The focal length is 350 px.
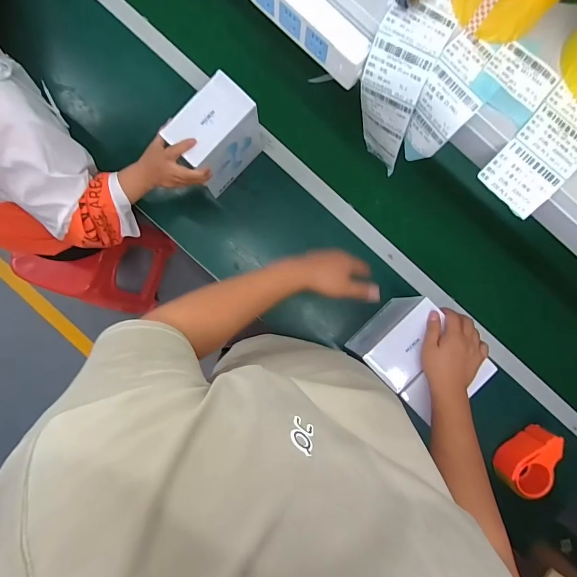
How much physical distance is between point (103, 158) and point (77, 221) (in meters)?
0.227

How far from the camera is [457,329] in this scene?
0.602 m

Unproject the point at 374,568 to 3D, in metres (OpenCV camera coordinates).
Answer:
(0.051, 0.168, 0.205)

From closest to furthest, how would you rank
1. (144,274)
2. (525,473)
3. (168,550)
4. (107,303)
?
(168,550), (525,473), (107,303), (144,274)

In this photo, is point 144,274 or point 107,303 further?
point 144,274

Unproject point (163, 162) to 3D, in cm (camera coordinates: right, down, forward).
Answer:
(-23.7, -23.7, 66.9)

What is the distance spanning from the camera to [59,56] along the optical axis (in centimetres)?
88.3

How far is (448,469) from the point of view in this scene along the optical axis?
0.518 metres

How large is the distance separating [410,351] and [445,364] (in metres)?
0.067

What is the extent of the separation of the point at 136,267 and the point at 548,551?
63.75 inches

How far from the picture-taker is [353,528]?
0.227m

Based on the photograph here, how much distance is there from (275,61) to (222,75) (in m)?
0.201

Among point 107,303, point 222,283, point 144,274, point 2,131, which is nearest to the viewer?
point 222,283

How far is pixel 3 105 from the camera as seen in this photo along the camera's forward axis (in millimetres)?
583

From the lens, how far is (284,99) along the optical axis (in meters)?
0.814

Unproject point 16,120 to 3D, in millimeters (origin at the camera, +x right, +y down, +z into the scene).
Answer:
(-459, -283, 600)

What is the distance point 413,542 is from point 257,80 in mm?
872

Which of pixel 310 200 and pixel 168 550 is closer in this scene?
pixel 168 550

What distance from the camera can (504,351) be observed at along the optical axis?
2.686 ft

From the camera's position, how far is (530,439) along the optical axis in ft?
2.525

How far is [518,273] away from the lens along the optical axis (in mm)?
838

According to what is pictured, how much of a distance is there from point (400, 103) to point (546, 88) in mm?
148

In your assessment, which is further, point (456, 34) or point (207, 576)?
point (456, 34)
